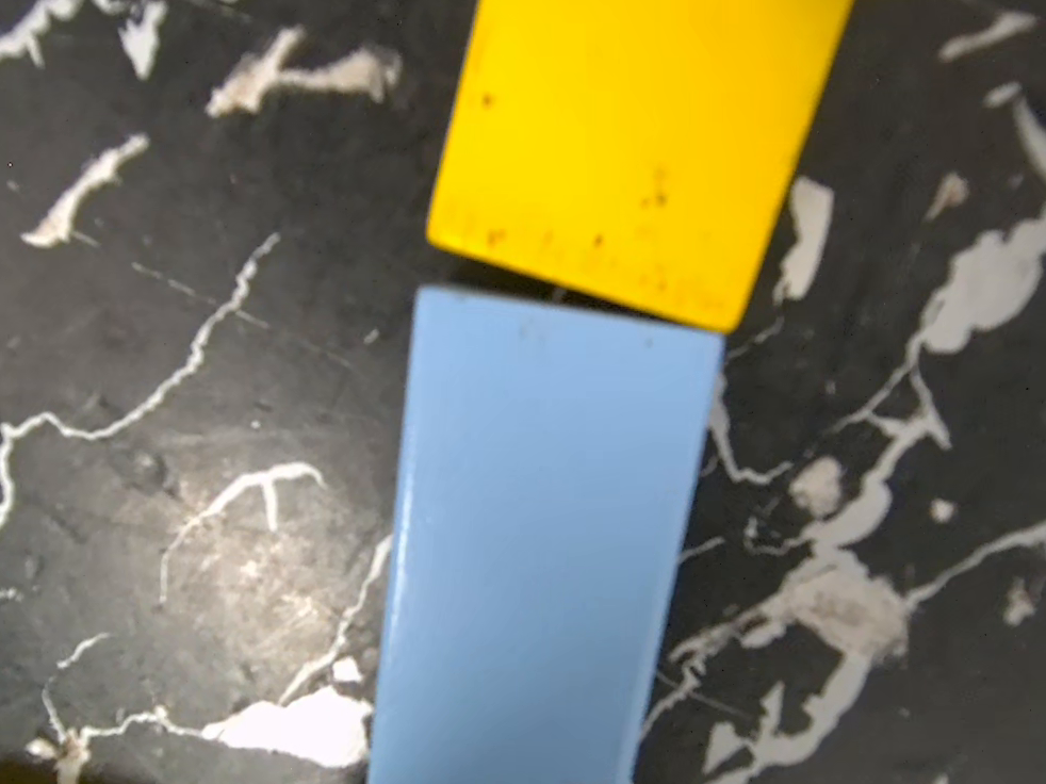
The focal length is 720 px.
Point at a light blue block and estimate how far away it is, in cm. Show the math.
Position in the image: (556, 402)
Endpoints: (391, 567), (665, 616)
Size in pixels = √((665 − 391)² + (616 − 567)²) = 278 px
Real size ≈ 2.7 cm
Distance = focal length × real size ÷ size in pixels = 720 × 2.7 ÷ 278 = 7.0 cm
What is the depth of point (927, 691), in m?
0.086
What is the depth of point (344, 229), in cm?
7.8
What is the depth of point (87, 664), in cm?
9.5
